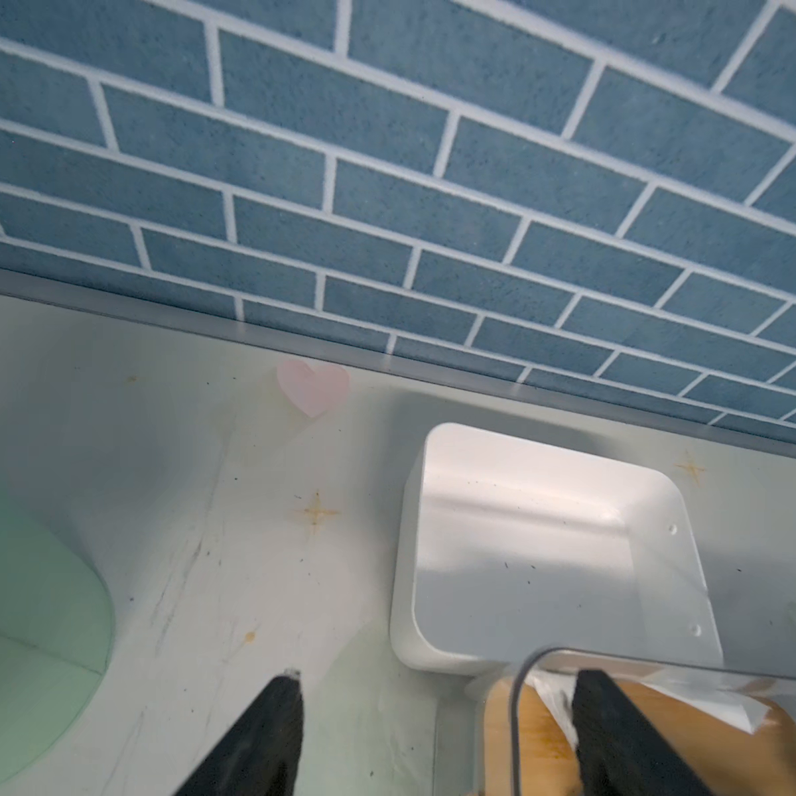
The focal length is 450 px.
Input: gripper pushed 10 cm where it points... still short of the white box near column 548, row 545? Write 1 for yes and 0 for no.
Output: 1
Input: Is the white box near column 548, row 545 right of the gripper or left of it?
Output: Right, I think.
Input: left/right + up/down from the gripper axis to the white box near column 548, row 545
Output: Shift 7.9 cm to the right and 12.9 cm down.
